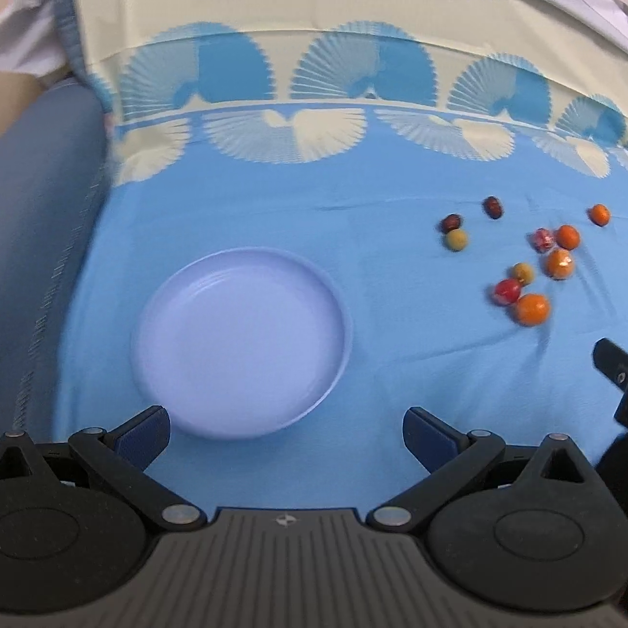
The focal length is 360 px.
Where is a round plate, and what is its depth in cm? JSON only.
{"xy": [183, 309], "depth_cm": 35.4}
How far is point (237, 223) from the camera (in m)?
0.434
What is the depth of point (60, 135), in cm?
38.0
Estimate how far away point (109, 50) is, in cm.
41.6
